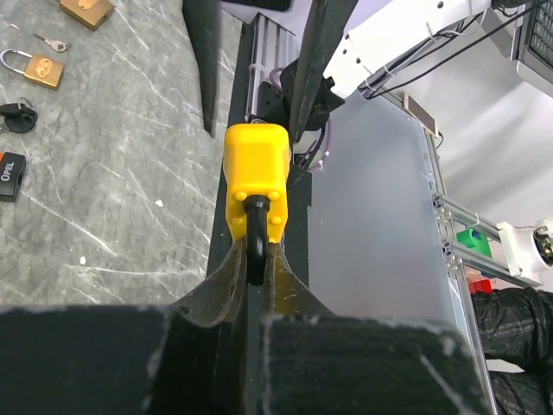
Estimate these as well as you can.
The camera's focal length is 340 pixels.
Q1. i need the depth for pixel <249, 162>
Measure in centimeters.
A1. 13.3

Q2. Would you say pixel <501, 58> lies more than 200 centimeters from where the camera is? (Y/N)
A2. N.

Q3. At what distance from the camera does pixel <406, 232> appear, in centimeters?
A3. 69.1

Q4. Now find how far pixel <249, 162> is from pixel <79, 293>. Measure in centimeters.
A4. 28.4

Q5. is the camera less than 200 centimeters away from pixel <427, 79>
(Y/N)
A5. Y.

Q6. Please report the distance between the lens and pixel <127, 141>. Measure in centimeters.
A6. 41.7

